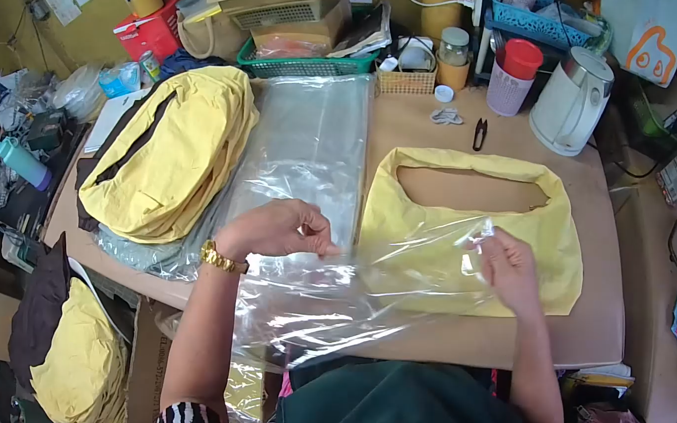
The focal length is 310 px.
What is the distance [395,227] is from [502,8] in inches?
19.62

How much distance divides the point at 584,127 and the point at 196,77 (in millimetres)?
775

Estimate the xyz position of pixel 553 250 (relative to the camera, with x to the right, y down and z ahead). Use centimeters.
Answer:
(35.0, 5.9, 40.3)

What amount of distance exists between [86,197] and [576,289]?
904 millimetres

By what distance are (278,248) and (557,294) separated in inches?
16.51

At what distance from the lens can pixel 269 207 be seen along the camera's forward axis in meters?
0.318

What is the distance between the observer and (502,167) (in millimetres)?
472

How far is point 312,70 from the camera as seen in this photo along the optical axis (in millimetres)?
656

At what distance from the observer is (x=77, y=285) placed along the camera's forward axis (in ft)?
1.816

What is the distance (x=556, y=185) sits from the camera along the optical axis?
0.442 metres

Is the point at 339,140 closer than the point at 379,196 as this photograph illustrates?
No

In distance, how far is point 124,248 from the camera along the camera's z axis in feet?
1.572

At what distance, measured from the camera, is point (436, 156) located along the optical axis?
1.619 feet

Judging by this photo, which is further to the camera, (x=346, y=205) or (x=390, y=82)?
(x=390, y=82)

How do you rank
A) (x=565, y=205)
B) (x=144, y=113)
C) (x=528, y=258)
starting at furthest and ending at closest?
(x=144, y=113), (x=565, y=205), (x=528, y=258)

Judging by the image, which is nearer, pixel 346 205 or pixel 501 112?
pixel 346 205

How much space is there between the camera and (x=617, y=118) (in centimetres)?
56.5

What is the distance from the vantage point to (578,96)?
402 mm

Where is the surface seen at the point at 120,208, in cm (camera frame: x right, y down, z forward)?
(-40.0, -1.2, 45.7)

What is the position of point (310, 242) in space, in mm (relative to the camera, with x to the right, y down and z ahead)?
(-31, 34, 336)

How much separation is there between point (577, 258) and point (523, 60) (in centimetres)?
37.1

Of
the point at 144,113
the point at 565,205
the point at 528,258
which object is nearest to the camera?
the point at 528,258

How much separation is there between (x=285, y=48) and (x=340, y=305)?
562mm
